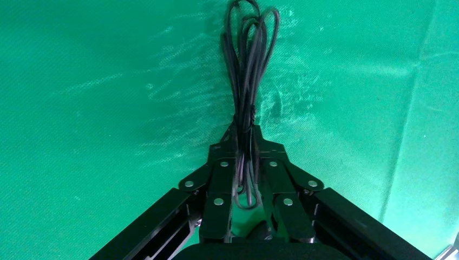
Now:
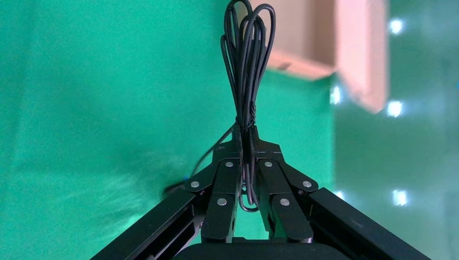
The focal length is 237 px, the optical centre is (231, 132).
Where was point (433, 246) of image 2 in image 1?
out of view
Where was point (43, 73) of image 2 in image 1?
out of view
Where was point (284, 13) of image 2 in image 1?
out of view
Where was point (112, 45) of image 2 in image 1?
out of view
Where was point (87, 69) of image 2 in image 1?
out of view
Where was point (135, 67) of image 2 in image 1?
out of view
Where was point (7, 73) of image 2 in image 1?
out of view
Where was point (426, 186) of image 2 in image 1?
out of view
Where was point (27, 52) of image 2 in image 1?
out of view
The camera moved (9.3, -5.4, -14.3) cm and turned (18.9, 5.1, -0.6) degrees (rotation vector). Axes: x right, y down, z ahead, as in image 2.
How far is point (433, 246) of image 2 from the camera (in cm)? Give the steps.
Match in image 1: out of view, so can't triangulate
Depth by eye ≈ 61.0 cm
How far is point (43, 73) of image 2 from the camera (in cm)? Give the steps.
Match in image 1: out of view, so can't triangulate
Depth by eye ≈ 28.5 cm
